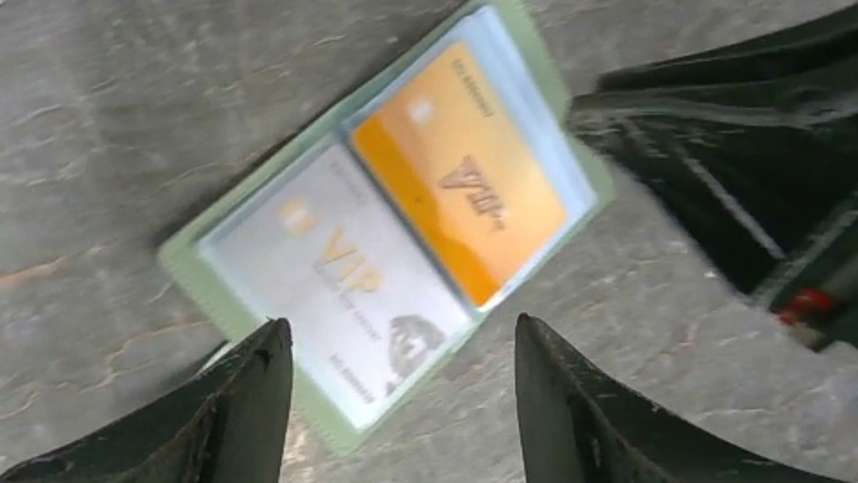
The true width of the gold-orange credit card is 2.1 inches.
The direct distance between the pale green card holder located at column 182, row 263 and the gold-orange credit card located at column 442, row 146 works out to 3.8 inches.
